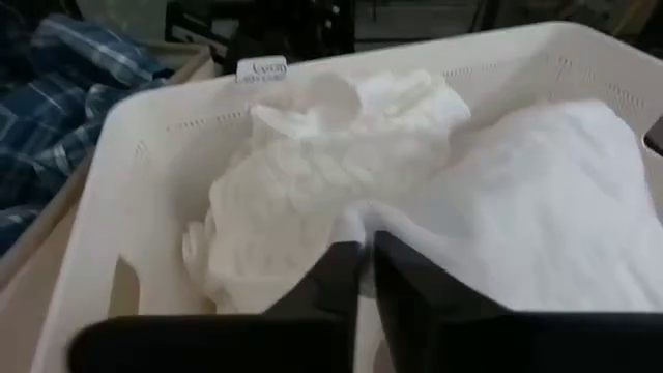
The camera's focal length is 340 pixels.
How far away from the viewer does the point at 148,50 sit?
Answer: Around 30.1 cm.
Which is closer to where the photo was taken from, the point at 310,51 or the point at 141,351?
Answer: The point at 141,351 is nearer the lens.
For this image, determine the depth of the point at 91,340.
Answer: 3.4 cm.
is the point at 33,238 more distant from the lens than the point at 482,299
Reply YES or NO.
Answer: YES
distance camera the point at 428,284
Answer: Roughly 6.9 cm from the viewpoint.
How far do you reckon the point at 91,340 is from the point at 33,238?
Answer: Straight line: 18.8 cm.
